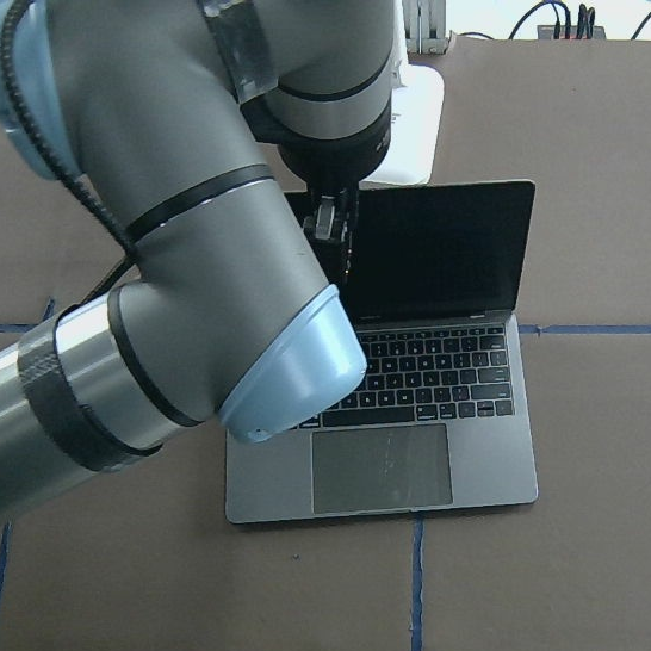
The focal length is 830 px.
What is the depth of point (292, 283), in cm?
37.2
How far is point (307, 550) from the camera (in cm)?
81.3
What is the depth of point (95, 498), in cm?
82.7
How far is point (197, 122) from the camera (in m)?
0.355
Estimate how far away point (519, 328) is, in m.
0.895
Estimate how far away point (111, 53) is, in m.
0.342
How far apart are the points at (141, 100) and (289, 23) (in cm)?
7.4
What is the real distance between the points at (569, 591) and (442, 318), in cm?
31.4
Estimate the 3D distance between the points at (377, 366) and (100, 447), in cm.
49.5
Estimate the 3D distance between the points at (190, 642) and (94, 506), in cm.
16.9
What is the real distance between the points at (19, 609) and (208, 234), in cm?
58.5
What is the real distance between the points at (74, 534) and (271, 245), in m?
0.561
